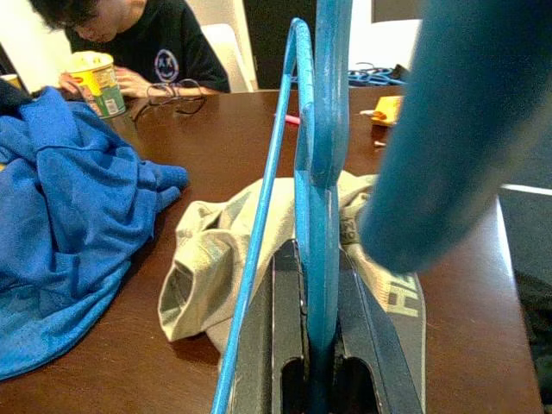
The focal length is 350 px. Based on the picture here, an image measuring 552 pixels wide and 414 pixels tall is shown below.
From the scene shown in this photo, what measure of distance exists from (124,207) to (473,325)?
290 millimetres

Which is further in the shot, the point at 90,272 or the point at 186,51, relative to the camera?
the point at 186,51

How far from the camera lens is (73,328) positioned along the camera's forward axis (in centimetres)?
25.9

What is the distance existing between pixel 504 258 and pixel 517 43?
268 mm

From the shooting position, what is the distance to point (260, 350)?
67 millimetres

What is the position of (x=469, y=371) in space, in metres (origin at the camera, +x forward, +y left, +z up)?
(0.200, -0.111, -0.096)

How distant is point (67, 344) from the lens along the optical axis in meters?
0.250

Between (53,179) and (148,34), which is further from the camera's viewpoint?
(148,34)

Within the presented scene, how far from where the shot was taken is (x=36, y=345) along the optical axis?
25.0cm

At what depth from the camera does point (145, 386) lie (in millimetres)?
221

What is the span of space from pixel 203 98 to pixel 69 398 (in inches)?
24.80

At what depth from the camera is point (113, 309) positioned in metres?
0.277

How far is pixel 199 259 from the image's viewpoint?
0.226 meters

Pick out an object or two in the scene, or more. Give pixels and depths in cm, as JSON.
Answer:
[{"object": "blue bar", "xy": [316, 216], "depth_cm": 6.6}]

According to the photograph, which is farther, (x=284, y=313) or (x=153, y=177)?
(x=153, y=177)

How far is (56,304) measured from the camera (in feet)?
0.884

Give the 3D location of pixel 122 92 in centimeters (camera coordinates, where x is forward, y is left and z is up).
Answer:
(86.2, 37.1, 26.9)
